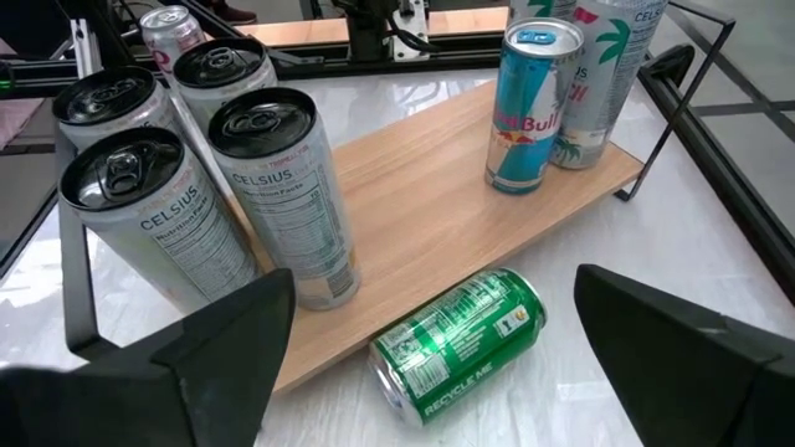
Question: Looking at this photo, what's the depth of the green can at 460,344? Roughly is fine. Reply in plain English.
Answer: The green can at 460,344 sits about 10 inches away.

Question: What size is the green can at 460,344 along its longest edge? Roughly is fine. Reply in plain English.
Answer: 5 inches end to end.

Question: Does a 1 inch opening suffice to grasp the green can at 460,344 across its width? Answer yes or no.
Answer: No

